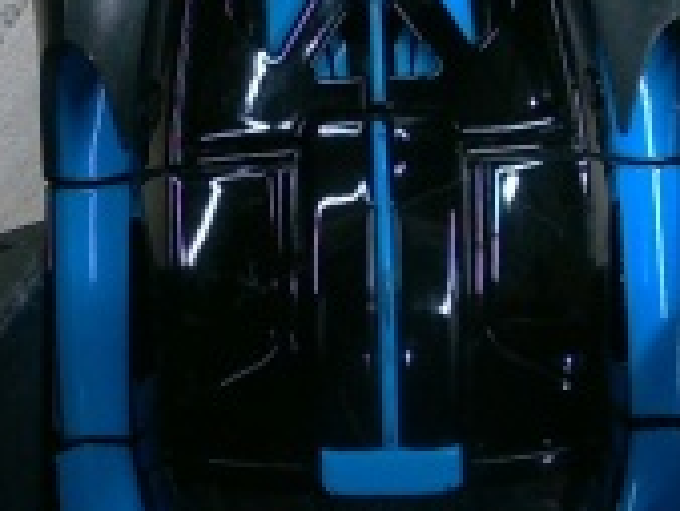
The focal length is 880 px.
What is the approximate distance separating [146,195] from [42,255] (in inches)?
0.51

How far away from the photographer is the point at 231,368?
7.5cm

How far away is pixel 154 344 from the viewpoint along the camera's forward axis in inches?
3.01

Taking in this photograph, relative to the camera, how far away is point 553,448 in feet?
0.25

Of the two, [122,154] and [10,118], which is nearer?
[122,154]

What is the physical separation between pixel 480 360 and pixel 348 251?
0.047 ft

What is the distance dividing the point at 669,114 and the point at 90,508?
0.199ft

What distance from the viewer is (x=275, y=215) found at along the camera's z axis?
2.91 inches

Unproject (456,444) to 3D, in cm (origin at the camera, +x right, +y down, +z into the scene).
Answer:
(1.0, 1.6, 7.4)

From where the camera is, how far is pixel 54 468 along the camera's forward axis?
0.255 ft

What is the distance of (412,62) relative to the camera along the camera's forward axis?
2.94 inches

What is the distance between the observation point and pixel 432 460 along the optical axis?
0.07 m

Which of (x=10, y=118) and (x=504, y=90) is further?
(x=10, y=118)

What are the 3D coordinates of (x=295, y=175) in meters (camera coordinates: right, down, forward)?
(-0.004, -0.007, 0.074)

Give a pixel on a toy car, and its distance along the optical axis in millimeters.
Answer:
(372, 239), 73 millimeters

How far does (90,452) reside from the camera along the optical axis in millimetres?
76

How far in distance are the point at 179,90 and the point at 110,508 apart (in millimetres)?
37
